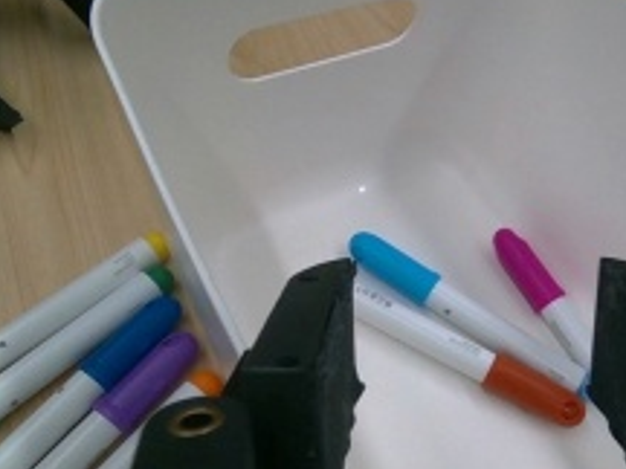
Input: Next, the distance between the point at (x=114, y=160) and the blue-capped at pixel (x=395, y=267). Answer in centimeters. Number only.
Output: 15.9
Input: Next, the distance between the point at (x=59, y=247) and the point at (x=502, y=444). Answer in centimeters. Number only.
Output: 22.5
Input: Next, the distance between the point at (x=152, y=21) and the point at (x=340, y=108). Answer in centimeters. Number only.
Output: 10.3
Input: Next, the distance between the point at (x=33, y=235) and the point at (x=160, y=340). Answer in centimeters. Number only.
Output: 8.8
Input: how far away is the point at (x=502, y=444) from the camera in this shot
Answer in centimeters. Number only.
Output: 27.0
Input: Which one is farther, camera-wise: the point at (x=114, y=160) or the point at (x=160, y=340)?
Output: point at (x=114, y=160)
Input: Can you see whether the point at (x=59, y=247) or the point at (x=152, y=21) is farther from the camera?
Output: point at (x=59, y=247)
